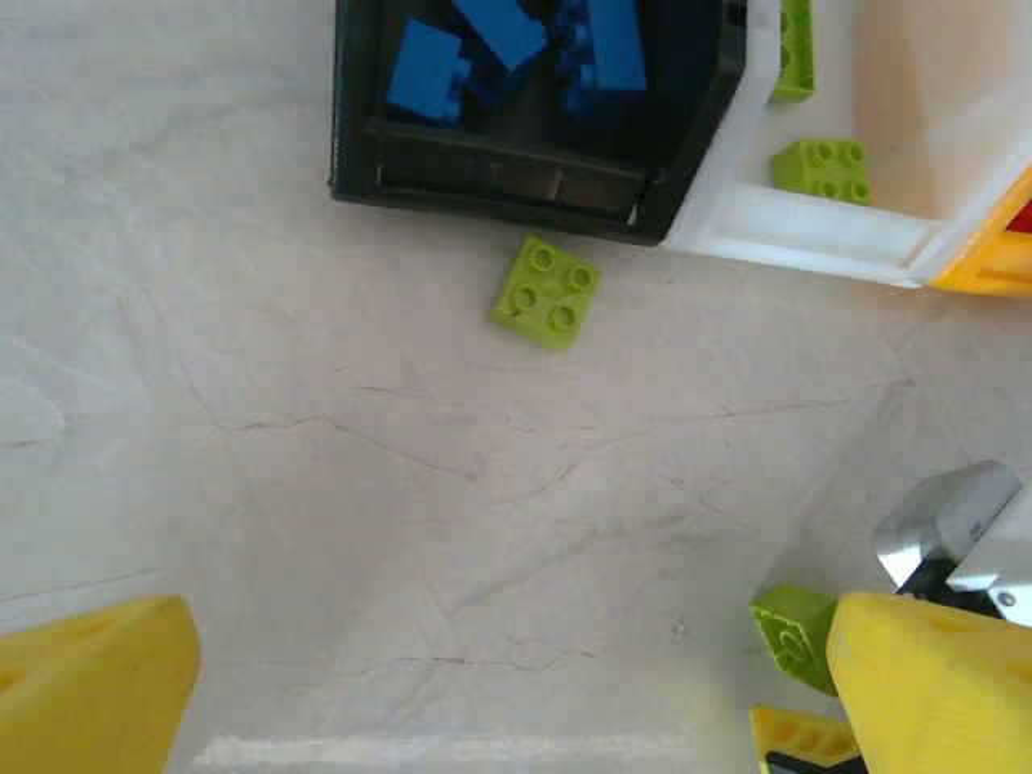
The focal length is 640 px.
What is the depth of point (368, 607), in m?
0.227
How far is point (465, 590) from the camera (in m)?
0.236
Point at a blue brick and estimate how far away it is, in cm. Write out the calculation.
Pixel: (431, 73)
Edges: (396, 66), (465, 83)
Size in pixels = sqrt((465 - 396)^2 + (83 - 66)^2) = 71 px
Actual size: about 2.4 cm
Distance = focal length * actual size / size in pixels = 640 * 2.4 / 71 = 21.6 cm
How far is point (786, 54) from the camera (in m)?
0.274
